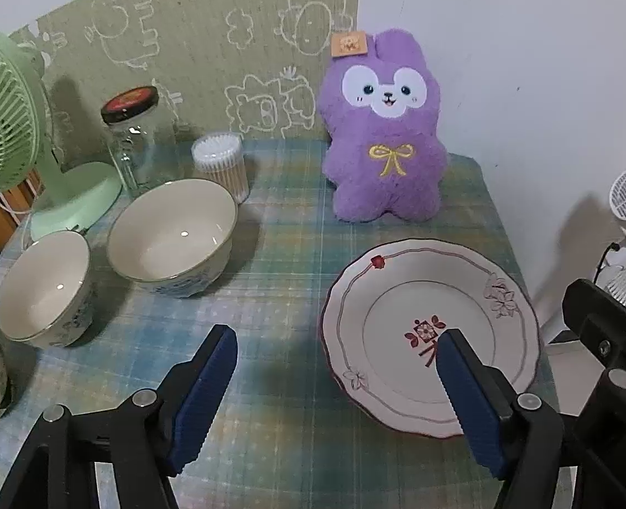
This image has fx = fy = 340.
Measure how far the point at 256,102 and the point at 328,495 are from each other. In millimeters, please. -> Close to 448 mm.
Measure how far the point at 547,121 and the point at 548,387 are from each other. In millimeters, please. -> Close to 384 mm.
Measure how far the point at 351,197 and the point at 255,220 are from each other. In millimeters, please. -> Close to 111 mm.
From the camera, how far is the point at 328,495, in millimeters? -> Roughly 192 mm from the viewpoint.
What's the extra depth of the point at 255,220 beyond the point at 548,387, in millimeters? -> 150 mm farther.
